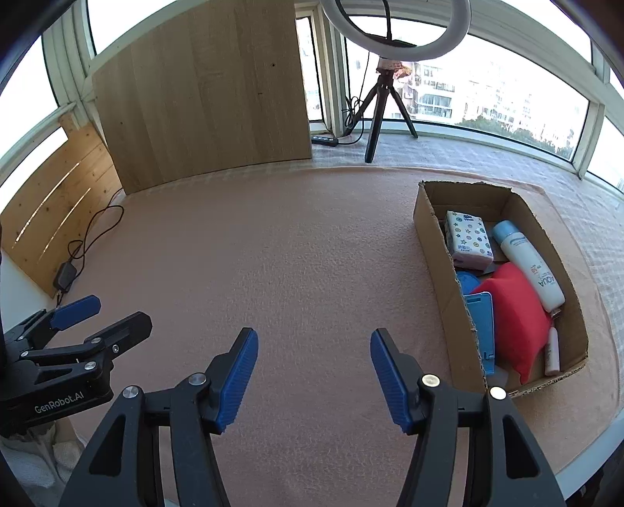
[request] Give the 3D distance separating the red cloth at (515, 316) and the tripod at (383, 77).
A. 45.0 centimeters B. 69.6 centimeters
[reply] A
[request] Find which of the blue flat holder at (481, 331) and the tripod at (383, 77) lies farther from the camera.
A. the blue flat holder B. the tripod
[reply] B
[request] Which one is closer to the lens, the red cloth at (515, 316) or pixel (422, 98), in this image?
A. pixel (422, 98) B. the red cloth at (515, 316)
[reply] B
[request] What is the direct line distance between the blue flat holder at (481, 331) and the pink felt-covered table at (292, 253)?
A. 45.9 centimeters B. 23.5 centimeters C. 12.0 centimeters
[reply] B
[request] Can you measure pixel (282, 359) to the cardboard box at (433, 249)?
A. 10.0 centimeters B. 2.6 centimeters C. 19.8 centimeters D. 5.1 centimeters
[reply] C
[request] From the camera, how far is the pink felt-covered table at (292, 253)?
A. 55.7 centimeters B. 30.6 centimeters C. 184.5 centimeters D. 101.4 centimeters
[reply] B
[request] Given pixel (399, 374) and pixel (461, 264), return the one closer to the camera.
A. pixel (399, 374) B. pixel (461, 264)
[reply] A
